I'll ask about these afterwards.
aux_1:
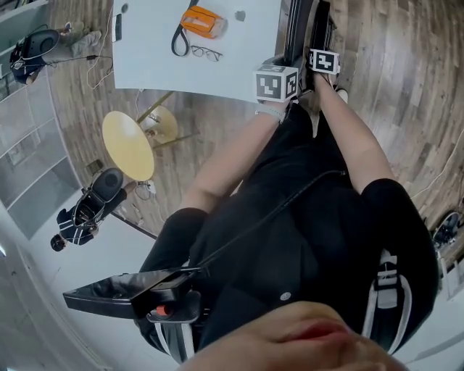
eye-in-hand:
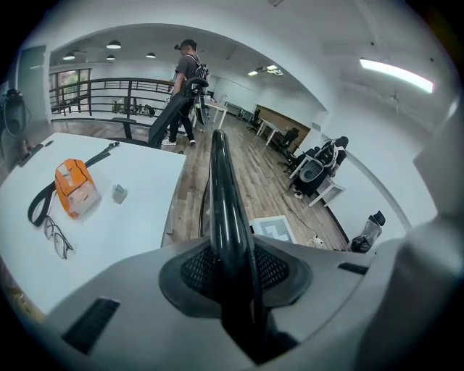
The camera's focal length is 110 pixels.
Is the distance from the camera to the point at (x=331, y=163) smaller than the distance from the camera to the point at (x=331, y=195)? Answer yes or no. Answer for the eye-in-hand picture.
yes

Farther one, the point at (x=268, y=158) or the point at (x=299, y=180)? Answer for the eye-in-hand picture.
the point at (x=268, y=158)

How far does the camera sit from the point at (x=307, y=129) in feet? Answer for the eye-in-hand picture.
10.2 feet

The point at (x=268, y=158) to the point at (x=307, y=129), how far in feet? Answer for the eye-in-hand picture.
6.3 feet

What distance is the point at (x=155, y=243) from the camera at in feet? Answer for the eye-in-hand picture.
0.6 feet

